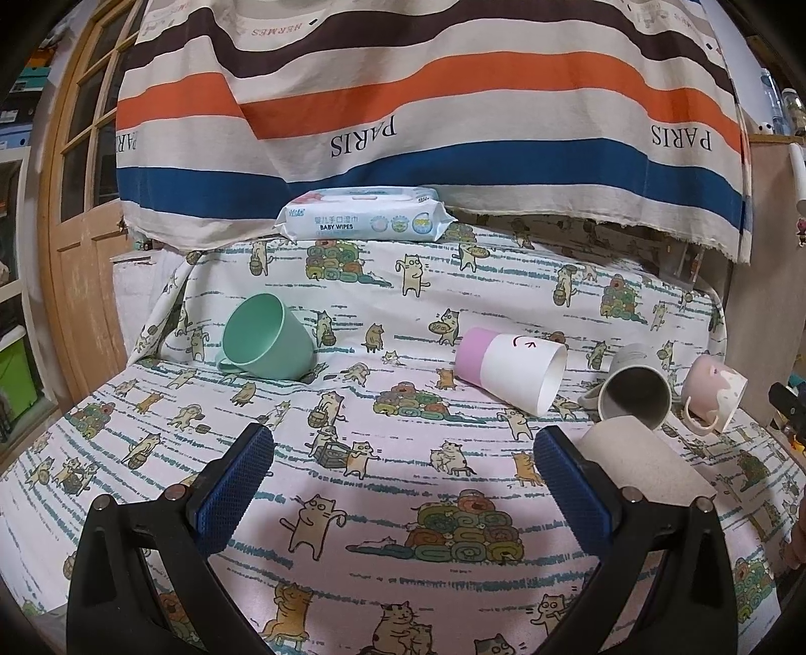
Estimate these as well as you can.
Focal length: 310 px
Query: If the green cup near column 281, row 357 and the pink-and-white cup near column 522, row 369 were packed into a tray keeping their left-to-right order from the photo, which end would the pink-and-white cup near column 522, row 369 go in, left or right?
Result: Right
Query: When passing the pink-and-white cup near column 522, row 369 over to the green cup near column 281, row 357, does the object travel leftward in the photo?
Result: Yes
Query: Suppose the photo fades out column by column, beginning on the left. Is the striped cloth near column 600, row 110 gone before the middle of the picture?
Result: No
